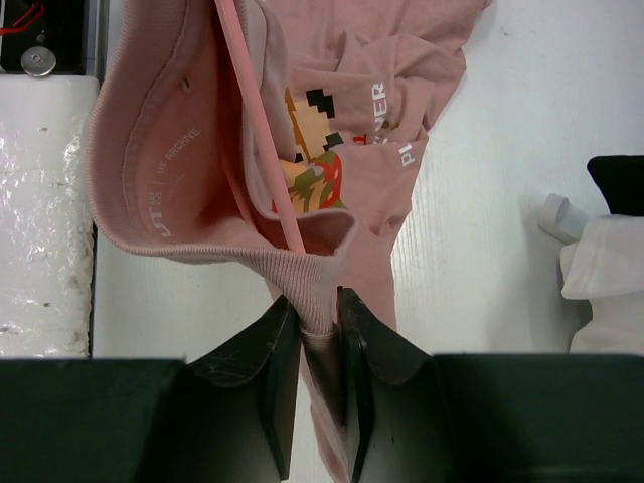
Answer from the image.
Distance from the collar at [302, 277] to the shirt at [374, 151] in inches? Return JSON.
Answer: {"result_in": 10.2}
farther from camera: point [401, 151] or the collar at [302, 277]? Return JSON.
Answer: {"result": "point [401, 151]"}
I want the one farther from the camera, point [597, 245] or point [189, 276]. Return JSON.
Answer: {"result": "point [189, 276]"}
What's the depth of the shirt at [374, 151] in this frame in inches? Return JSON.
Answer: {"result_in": 13.8}
